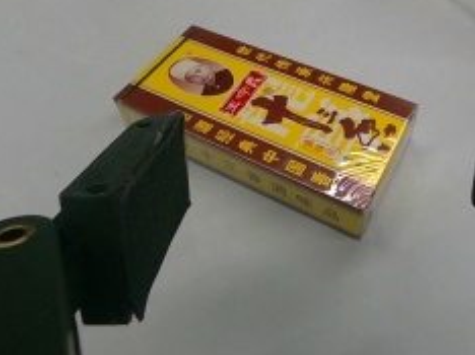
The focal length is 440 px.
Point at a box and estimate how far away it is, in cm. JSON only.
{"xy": [295, 130], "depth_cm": 18.3}
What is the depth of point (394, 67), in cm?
23.8
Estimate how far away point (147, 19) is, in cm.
27.3
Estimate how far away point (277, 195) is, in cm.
18.3
